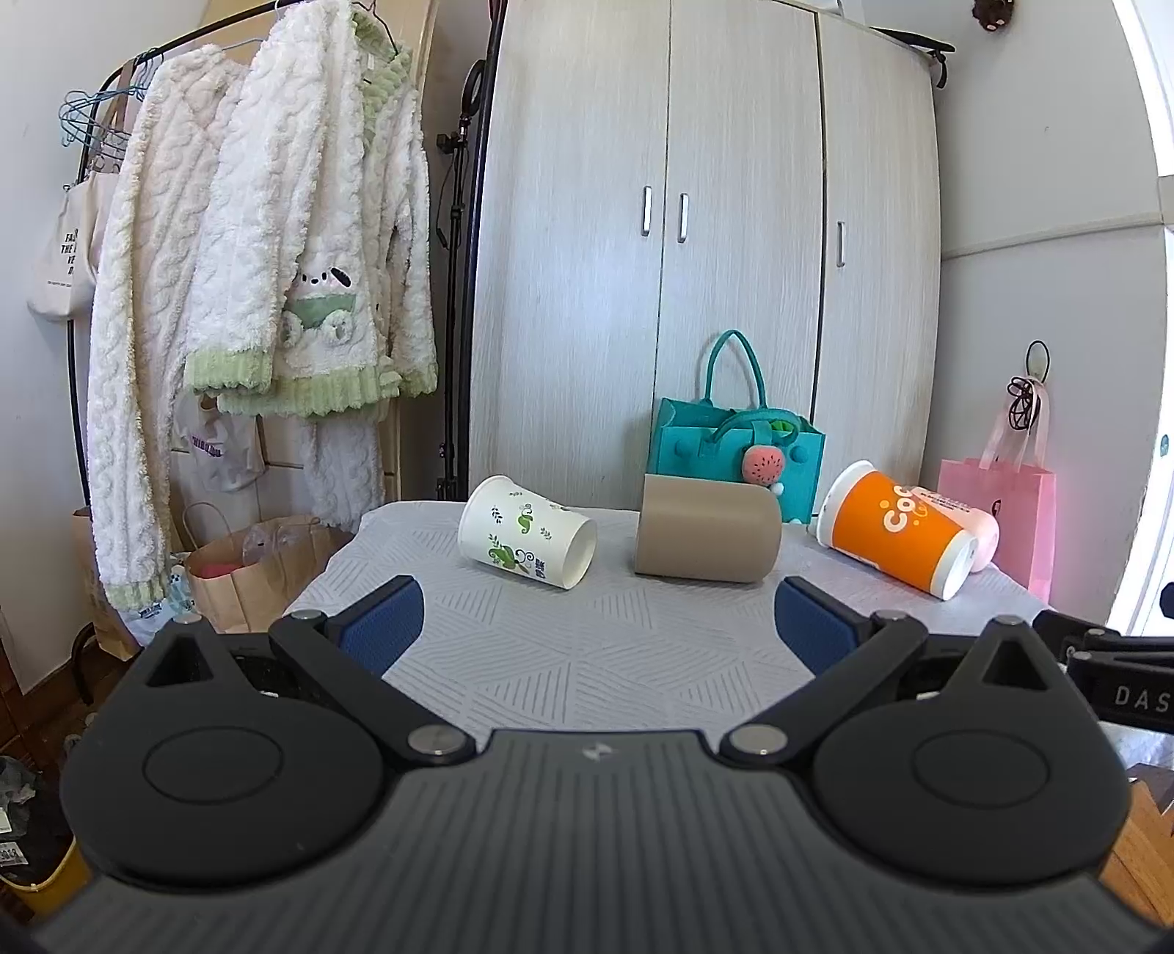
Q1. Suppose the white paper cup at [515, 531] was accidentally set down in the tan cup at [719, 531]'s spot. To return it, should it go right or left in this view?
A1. Left

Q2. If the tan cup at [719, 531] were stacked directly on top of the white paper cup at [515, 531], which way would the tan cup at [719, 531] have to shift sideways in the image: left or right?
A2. Left

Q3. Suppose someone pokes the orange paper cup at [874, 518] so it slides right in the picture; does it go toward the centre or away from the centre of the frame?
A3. Away from the centre

